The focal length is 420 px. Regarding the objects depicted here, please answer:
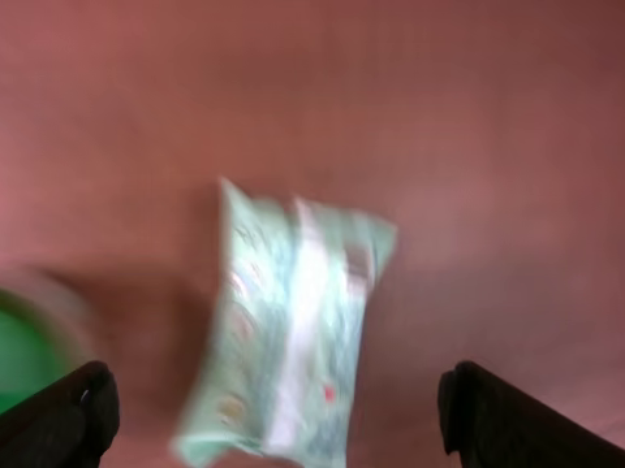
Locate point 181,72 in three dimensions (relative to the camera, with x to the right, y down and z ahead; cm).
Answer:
(-5.8, -7.1, 18.2)

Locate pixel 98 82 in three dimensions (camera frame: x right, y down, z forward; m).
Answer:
(-0.089, -0.063, 0.170)

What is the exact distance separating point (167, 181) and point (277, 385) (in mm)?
97

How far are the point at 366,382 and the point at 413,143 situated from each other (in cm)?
12.3

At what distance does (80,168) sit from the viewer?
0.167 metres

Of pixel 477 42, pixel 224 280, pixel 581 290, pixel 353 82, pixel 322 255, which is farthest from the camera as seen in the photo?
pixel 581 290

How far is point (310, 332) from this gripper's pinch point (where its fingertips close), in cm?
7.0

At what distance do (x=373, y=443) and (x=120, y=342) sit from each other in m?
0.130

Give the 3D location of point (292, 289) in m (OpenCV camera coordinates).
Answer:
(-0.008, 0.021, 0.160)

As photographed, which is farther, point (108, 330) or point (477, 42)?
point (477, 42)

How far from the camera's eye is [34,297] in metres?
0.159

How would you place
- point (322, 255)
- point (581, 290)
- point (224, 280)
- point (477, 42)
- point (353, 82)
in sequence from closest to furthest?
point (322, 255), point (224, 280), point (353, 82), point (477, 42), point (581, 290)

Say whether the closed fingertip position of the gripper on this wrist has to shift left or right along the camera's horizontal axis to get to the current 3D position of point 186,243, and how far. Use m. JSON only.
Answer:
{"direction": "left", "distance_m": 0.048}

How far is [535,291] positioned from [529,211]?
0.046 m

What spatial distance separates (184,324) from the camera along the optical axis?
179 millimetres

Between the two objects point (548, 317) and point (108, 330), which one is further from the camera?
point (548, 317)

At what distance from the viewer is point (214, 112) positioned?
18.6cm

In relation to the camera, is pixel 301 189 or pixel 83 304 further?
pixel 301 189

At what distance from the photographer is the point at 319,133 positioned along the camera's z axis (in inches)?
8.02

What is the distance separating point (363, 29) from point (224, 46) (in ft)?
0.237

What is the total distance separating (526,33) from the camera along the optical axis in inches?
9.86

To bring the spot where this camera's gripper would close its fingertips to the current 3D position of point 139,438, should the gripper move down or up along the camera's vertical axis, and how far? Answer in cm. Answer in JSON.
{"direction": "down", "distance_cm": 5.2}

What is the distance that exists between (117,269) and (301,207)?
0.272 feet

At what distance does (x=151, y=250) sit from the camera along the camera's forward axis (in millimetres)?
175

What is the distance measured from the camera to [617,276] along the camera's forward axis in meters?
0.270

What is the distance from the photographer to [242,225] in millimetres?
163

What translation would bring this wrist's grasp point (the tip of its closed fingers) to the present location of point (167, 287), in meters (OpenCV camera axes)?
(-0.055, -0.011, 0.082)
